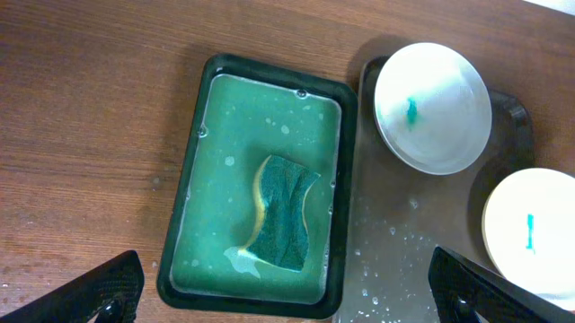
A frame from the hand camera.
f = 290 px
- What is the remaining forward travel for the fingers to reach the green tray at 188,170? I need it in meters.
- Roughly 0.218 meters ahead of the tips.
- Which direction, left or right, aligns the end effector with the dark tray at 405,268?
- Right!
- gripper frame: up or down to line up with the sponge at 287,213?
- For pointing at the sponge at 287,213, the required vertical shift in the gripper's own frame is down.
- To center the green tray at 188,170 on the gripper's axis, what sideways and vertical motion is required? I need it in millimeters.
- Move the gripper 113 millimeters to the left and 81 millimeters down.
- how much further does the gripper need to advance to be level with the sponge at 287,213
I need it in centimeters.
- Roughly 19.5 centimeters ahead of the tips.
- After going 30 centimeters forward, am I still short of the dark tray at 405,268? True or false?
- False
